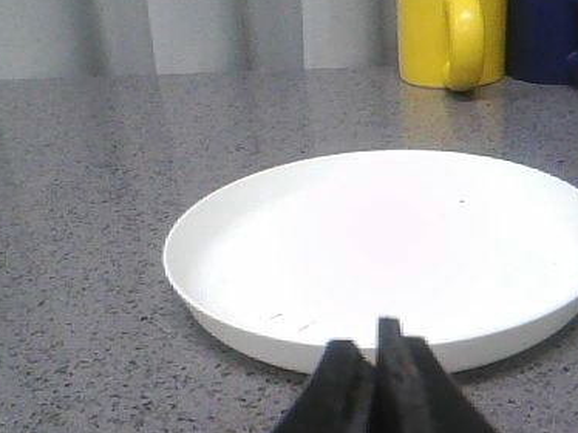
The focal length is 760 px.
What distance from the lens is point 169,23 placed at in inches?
27.26

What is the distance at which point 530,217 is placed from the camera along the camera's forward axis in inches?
13.68

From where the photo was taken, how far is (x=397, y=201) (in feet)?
1.28

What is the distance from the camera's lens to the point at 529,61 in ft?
1.89

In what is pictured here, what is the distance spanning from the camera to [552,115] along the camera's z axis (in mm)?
502

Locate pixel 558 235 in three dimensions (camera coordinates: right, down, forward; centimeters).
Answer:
(11.9, 0.9, 32.5)

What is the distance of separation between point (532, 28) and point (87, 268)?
384 millimetres

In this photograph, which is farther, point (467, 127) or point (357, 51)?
point (357, 51)

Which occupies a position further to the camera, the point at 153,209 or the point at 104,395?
the point at 153,209

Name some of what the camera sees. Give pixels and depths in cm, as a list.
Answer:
- white plate [390,249]: 34.1 cm

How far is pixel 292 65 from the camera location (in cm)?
70.1

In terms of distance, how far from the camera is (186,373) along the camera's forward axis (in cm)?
27.0

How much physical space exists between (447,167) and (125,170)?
19.8 centimetres

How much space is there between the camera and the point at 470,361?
0.25m

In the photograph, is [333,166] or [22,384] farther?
[333,166]

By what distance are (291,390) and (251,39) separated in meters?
0.50

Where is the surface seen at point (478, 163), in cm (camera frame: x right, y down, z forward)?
(9.7, -2.8, 38.3)

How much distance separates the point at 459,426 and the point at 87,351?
8.83 inches
